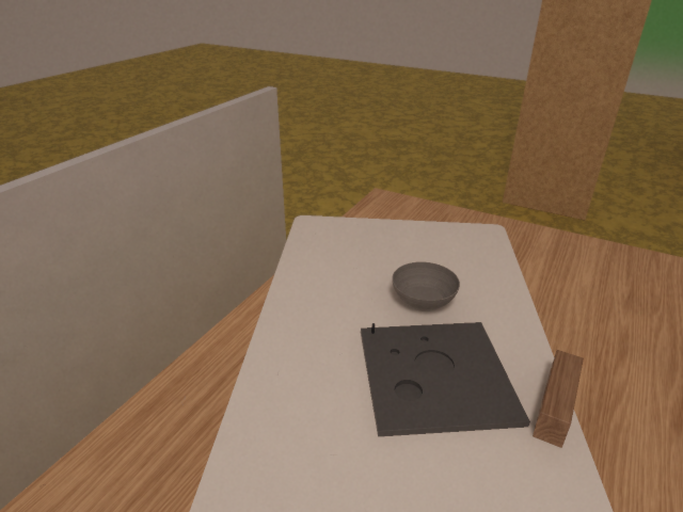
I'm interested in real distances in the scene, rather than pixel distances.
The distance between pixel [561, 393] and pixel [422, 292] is 23.8 centimeters.
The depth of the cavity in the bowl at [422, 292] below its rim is 3.0 centimeters.
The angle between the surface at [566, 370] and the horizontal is 0°.
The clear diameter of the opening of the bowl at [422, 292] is 8.7 centimeters.
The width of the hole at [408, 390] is 3.0 centimeters.
